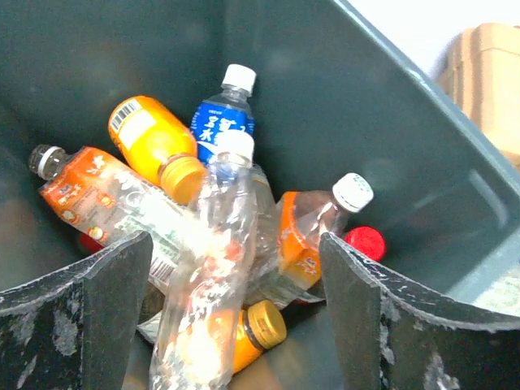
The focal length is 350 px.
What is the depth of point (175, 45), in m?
0.33
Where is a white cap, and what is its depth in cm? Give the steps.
Location: (352, 190)
Edges: (340, 179), (365, 205)
Apparent size = √((365 - 340)² + (205 - 179)²) = 36 px
Actual size ≈ 3.0 cm
Depth = focal length · actual size / apparent size = 350 · 3.0 / 36 = 29.2 cm
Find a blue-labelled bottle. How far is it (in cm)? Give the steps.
Location: (223, 114)
Edges: (204, 99), (252, 135)
Apparent size = √((252 - 204)² + (135 - 99)²) = 60 px
Actual size ≈ 6.1 cm
Depth = focal length · actual size / apparent size = 350 · 6.1 / 60 = 35.6 cm
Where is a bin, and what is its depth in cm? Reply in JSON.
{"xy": [23, 68], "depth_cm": 26.7}
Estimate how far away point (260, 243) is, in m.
0.32
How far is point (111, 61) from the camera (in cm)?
30.8
